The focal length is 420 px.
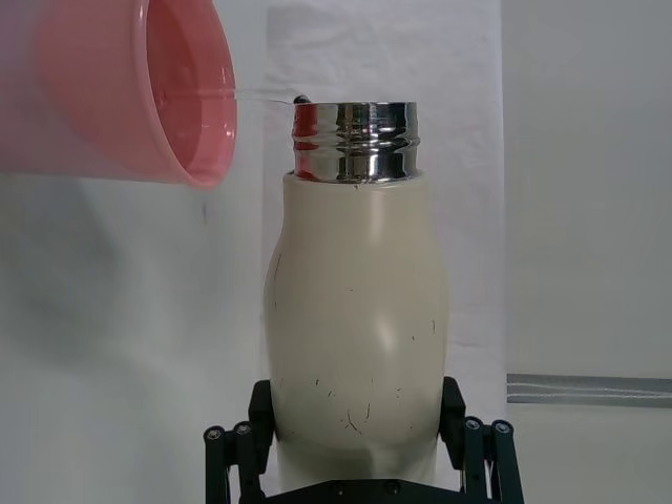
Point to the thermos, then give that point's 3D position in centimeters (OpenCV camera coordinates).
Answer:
(357, 358), at (0.6, 3.2, 13.4)

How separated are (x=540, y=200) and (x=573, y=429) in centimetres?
42.6

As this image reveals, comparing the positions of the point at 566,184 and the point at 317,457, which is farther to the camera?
the point at 566,184

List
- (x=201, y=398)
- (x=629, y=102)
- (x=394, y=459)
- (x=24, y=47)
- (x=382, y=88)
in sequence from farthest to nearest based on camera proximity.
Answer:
(x=629, y=102)
(x=382, y=88)
(x=201, y=398)
(x=394, y=459)
(x=24, y=47)

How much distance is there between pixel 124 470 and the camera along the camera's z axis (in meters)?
0.231

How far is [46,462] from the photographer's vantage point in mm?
178

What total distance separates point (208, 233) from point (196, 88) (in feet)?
0.660

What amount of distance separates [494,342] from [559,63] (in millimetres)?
578

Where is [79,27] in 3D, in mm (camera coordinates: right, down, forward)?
(-66, -59, 105)

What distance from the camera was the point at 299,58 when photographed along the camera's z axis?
0.575 metres

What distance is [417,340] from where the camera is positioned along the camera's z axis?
0.138 meters

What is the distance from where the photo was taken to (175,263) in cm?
29.1

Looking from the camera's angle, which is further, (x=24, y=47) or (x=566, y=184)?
(x=566, y=184)

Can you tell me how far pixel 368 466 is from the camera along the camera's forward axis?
0.147m

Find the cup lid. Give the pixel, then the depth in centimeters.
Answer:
(127,88), 10.4 centimeters

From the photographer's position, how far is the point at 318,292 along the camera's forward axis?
0.429ft

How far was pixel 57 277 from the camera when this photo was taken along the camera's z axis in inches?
7.24

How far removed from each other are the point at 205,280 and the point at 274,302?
0.705 ft

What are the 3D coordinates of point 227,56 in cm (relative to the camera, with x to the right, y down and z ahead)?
(-4.2, -7.7, 15.5)
